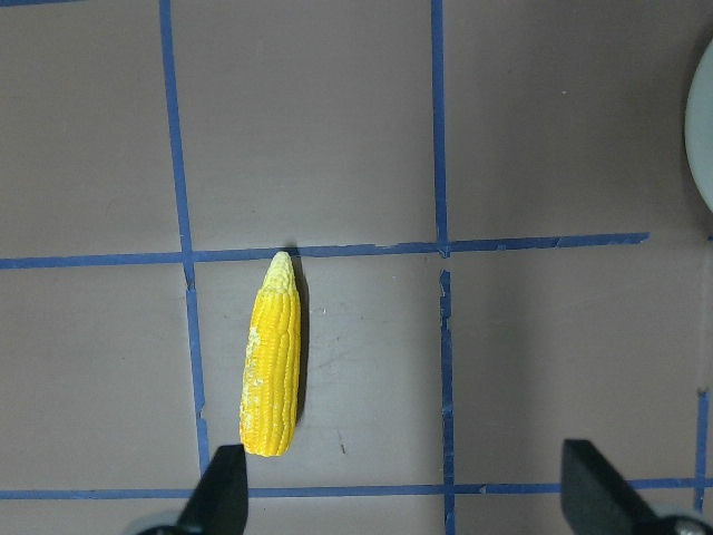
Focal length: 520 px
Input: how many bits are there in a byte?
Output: eight bits
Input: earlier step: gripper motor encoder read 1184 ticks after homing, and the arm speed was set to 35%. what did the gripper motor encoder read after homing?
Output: 1184 ticks
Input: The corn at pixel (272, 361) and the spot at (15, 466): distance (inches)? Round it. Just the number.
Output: 12
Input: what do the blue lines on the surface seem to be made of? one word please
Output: tape
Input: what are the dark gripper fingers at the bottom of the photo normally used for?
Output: they're used for grasping and picking up objects.
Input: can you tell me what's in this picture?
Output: a yellow toy-looking ear of corn lies on a grey surface marked with a grid of blue tape, with dark gripper fingers at the bottom and part of a pale rounded object at the right edge.
